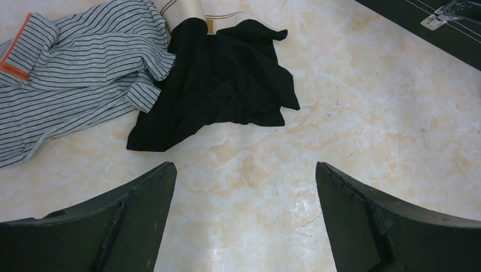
Question: Sideways adjustment for the orange label at (24, 73)? Answer in centimeters. Use signs: + is right.
Answer: -26.2

Question: How far away along the pointing direction is the orange label at (24, 73) from the gripper fingertips? Answer in centimeters.
Answer: 16.0

